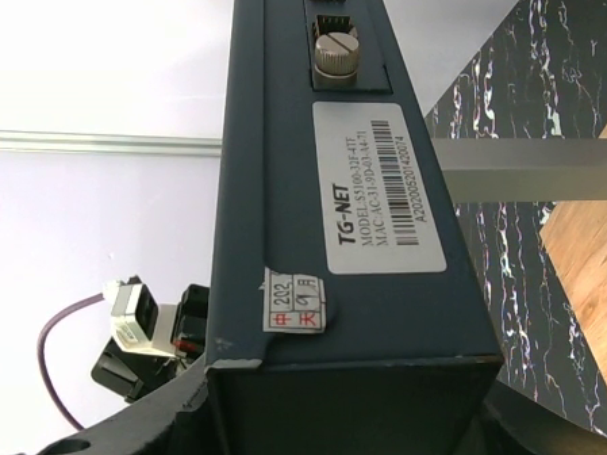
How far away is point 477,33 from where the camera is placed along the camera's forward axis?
2.364ft

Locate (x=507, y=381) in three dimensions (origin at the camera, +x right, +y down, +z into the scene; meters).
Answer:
(0.253, 0.190, 0.625)

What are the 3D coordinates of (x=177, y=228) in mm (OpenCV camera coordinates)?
(-247, 3, 1072)

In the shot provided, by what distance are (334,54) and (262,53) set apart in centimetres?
2.0

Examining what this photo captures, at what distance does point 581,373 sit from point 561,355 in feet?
0.12

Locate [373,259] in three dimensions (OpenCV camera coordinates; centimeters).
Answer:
(1.1, 0.5, 8.4)

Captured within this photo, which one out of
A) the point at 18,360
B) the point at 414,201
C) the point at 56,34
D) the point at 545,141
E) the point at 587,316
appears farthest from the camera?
the point at 18,360

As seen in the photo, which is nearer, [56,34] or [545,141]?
[545,141]

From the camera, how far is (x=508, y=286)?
0.64 m

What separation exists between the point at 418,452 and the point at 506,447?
27 millimetres

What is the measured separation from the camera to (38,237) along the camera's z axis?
41.57 inches

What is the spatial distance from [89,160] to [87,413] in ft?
1.60

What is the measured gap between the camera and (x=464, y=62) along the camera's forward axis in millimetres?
794

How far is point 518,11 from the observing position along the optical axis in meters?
0.64

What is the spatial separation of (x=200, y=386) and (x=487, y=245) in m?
0.66

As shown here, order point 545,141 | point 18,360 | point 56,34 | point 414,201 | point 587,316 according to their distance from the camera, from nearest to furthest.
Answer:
point 414,201, point 545,141, point 587,316, point 56,34, point 18,360

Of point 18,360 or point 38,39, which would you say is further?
point 18,360

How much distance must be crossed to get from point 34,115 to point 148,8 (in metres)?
0.43

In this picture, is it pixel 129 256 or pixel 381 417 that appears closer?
pixel 381 417

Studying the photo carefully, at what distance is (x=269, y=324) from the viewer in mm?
75

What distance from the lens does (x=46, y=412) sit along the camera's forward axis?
98.8 cm

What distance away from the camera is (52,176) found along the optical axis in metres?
1.08

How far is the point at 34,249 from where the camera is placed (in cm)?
105.1
